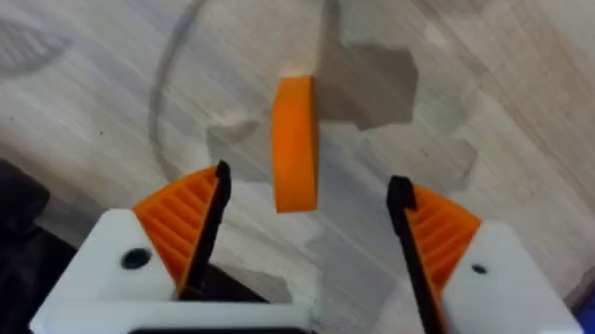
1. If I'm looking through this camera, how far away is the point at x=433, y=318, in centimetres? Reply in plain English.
From the viewpoint of this photo, the point at x=433, y=318 is 14.5cm away.
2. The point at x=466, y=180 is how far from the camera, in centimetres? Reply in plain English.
The point at x=466, y=180 lies at roughly 26.2cm from the camera.
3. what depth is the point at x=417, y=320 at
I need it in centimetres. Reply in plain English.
The point at x=417, y=320 sits 33.6cm from the camera.
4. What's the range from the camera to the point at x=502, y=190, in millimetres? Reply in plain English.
From the viewpoint of this photo, the point at x=502, y=190 is 264mm away.
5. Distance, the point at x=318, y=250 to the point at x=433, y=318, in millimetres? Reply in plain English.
In the real scene, the point at x=318, y=250 and the point at x=433, y=318 are separated by 162mm, point to point.
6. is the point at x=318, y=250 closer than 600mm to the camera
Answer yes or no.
yes
